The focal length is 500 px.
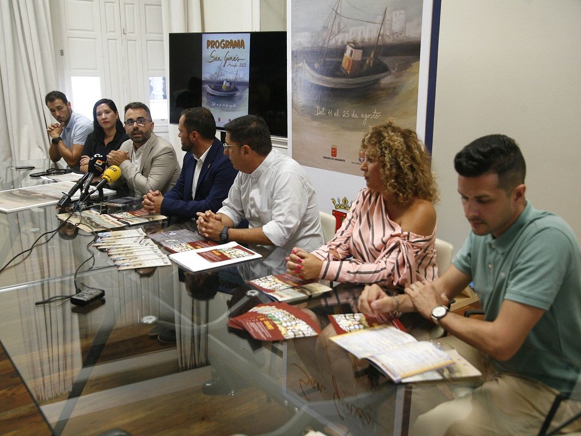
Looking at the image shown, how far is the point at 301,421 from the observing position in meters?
1.10

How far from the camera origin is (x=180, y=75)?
16.6ft

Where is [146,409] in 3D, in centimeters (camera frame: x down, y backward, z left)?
(46, -122, 35)

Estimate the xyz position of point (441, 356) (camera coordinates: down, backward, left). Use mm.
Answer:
(340, -1241, -370)

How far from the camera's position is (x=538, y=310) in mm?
1231

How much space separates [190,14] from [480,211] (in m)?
5.83

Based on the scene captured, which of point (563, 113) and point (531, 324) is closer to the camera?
point (531, 324)

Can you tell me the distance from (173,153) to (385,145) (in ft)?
6.57

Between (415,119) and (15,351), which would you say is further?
(415,119)

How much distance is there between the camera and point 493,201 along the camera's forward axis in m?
1.29

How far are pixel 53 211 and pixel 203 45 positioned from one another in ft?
8.64

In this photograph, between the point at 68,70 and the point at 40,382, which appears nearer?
the point at 40,382

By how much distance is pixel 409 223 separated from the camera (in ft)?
6.01

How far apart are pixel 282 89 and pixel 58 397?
341 centimetres

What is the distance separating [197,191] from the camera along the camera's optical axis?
3.06m

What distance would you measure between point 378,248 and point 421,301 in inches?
18.0

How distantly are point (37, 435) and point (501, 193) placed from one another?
2.04m

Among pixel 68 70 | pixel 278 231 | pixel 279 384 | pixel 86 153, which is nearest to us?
pixel 279 384

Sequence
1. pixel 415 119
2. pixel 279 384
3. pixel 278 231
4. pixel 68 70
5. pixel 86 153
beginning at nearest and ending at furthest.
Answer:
pixel 279 384, pixel 278 231, pixel 415 119, pixel 86 153, pixel 68 70

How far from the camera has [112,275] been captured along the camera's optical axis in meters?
1.88

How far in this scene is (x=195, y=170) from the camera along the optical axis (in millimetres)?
3091

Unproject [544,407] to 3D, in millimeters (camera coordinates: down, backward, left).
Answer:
(411, -1105, -552)

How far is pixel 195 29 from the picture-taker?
6.31 metres
